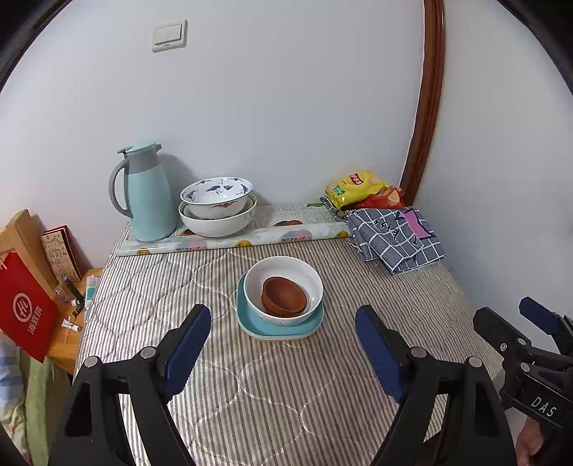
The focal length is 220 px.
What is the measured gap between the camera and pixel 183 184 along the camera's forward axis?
564 millimetres

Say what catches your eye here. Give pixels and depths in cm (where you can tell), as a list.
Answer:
- small brown bowl (284,295): 34.4 cm
- red bag (25,308)
- checked cloth (398,238): 51.9 cm
- larger white bowl (214,223): 44.6 cm
- rolled patterned sheet (233,240): 49.2 cm
- blue-patterned bowl (216,191): 57.6 cm

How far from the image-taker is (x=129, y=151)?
354mm

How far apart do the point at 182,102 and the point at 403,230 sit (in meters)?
0.668

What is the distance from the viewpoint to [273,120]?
520mm

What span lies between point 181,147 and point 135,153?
6.25 inches

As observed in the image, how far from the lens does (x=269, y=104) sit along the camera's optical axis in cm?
48.8

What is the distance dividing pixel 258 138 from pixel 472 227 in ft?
2.263

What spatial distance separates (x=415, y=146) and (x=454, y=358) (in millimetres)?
684

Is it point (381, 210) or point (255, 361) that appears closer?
point (255, 361)

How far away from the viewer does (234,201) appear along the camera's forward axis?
1.519ft

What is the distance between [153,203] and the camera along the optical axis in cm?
44.3

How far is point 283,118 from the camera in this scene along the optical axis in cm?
52.0

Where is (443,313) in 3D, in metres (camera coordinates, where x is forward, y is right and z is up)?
(0.386, 0.363, -0.145)

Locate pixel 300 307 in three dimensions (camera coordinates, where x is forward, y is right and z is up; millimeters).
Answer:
(330, 26, -88)

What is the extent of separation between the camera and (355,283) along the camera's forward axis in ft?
1.462

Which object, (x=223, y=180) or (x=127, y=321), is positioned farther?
(x=223, y=180)

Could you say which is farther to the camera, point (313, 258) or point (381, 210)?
point (381, 210)
